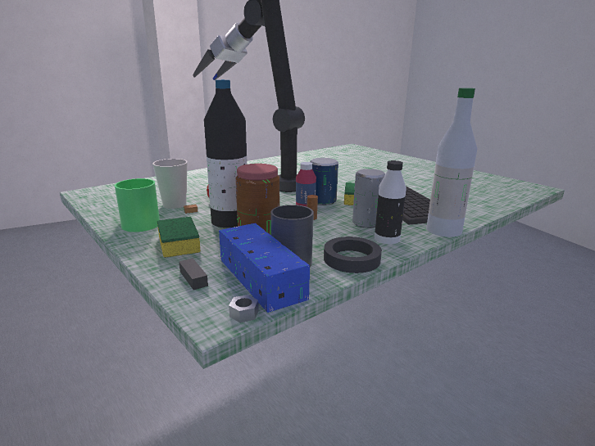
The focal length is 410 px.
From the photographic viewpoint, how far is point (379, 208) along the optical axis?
33.20 inches

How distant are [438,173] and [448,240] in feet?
0.470

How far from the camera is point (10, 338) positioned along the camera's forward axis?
1.799 m

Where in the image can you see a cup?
[172, 182]

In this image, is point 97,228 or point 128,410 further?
point 128,410

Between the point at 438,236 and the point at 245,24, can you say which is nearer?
the point at 438,236

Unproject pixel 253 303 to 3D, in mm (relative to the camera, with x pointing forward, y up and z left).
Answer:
(605, -118, 65)

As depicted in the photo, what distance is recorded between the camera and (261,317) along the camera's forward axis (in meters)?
0.608

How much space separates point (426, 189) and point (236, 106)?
2.075ft

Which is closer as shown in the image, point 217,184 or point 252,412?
point 217,184

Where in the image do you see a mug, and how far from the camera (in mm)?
(294, 229), 705 mm

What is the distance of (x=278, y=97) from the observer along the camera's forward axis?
110.6cm

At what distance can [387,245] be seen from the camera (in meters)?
0.850

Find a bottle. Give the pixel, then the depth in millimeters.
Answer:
(224,154), 861 millimeters

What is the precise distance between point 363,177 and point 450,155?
17.8 centimetres

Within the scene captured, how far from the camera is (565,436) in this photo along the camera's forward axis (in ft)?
4.511

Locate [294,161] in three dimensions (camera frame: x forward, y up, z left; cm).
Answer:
(116.1, 17.2, 0.8)

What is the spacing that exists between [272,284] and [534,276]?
89.85 inches

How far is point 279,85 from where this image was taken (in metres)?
1.090

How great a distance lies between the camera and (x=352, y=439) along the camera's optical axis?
53.02 inches
